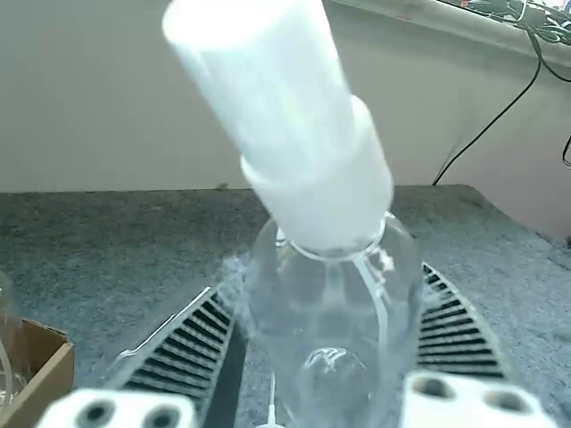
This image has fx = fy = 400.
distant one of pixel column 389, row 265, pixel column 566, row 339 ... Pixel column 566, row 339
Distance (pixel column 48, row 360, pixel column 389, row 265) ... 22.3 centimetres
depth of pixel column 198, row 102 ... 43.2 centimetres
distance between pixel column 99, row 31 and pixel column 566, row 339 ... 54.3 centimetres
